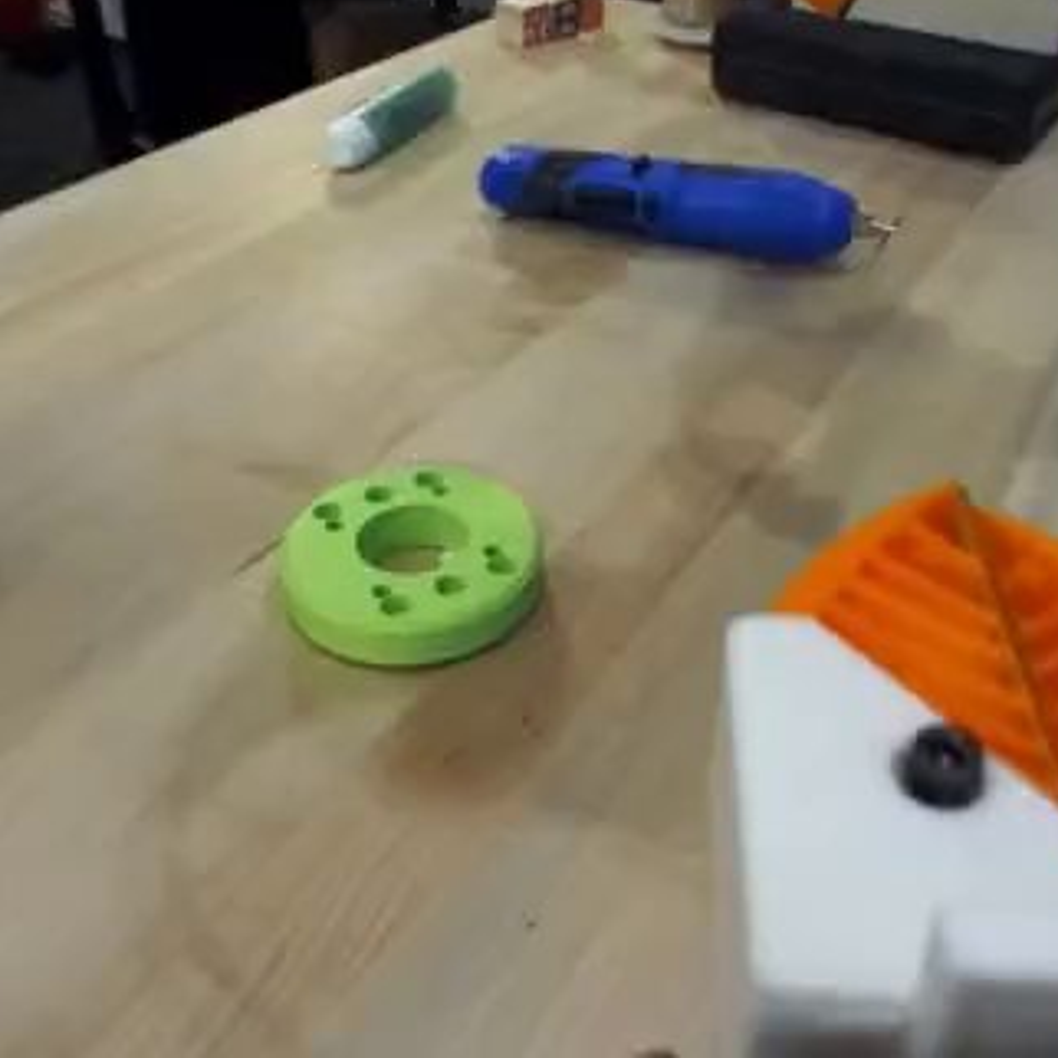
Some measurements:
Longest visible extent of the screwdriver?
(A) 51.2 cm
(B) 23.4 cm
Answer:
(B) 23.4 cm
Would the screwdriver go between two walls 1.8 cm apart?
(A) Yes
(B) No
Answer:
(B) No
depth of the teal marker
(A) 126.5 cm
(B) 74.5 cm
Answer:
(B) 74.5 cm
